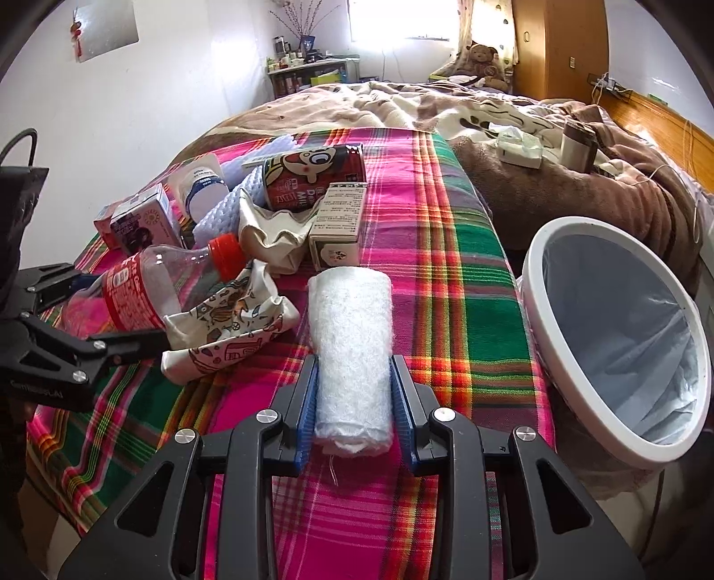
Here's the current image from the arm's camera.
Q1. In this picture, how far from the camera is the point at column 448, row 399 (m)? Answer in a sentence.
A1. Relative to the camera, the point at column 448, row 399 sits at a depth of 0.114 m.

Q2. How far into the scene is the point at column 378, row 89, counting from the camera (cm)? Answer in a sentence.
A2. Measured from the camera, the point at column 378, row 89 is 100.7 cm away.

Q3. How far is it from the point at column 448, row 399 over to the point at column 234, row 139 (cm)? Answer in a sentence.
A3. distance from the point at column 448, row 399 to the point at column 234, row 139 is roughly 71.5 cm

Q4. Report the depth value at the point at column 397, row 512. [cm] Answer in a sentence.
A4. Relative to the camera, the point at column 397, row 512 sits at a depth of 8.3 cm.

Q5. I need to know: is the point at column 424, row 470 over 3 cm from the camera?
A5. Yes.

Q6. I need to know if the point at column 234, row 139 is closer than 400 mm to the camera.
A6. No.

